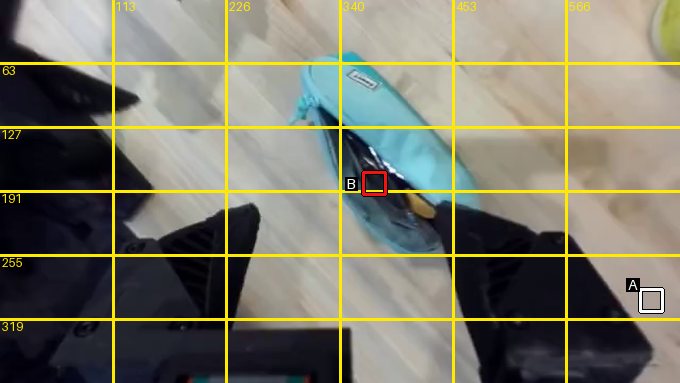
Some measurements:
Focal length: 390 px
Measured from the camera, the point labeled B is 39.8 centimeters away.
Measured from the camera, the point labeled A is 39.5 centimeters away.
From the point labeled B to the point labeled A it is 30.7 centimeters.
